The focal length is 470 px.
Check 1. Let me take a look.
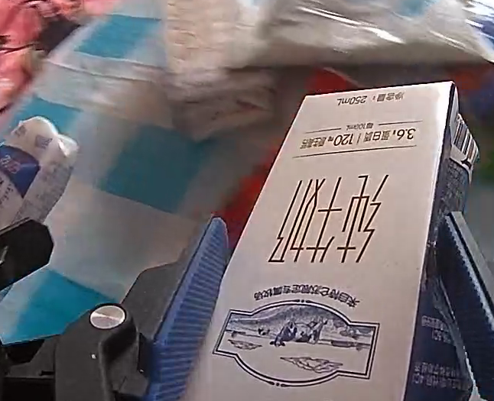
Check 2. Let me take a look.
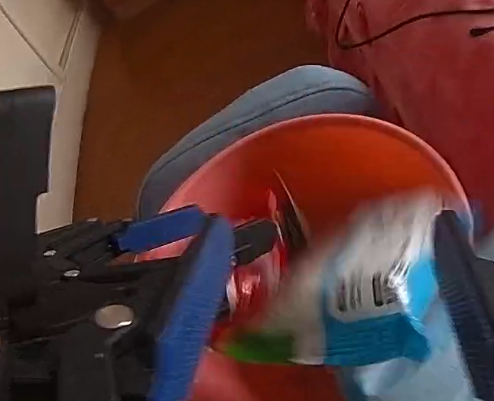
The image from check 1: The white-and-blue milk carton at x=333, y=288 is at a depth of 4in.
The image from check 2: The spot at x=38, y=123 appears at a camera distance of 6in.
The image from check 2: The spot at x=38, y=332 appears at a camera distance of 6in.
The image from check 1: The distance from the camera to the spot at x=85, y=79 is 14in.
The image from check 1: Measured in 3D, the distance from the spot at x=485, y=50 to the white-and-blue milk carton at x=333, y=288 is 7in.
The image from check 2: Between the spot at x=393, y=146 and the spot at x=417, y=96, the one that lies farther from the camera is the spot at x=417, y=96.
